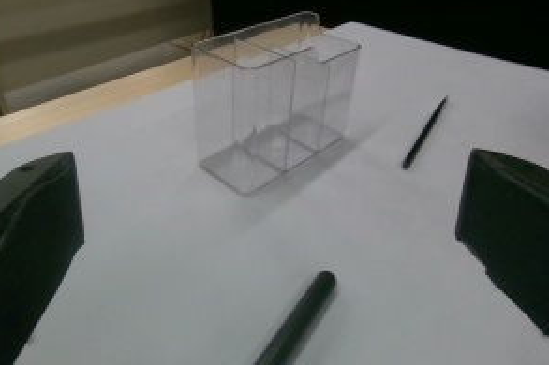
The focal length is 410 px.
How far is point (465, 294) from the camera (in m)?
0.227
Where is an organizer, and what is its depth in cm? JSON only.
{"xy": [274, 70], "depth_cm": 25.7}
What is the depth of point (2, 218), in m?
0.067
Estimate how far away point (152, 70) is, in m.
0.546
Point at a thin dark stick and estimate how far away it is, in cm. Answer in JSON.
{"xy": [437, 113], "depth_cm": 39.5}
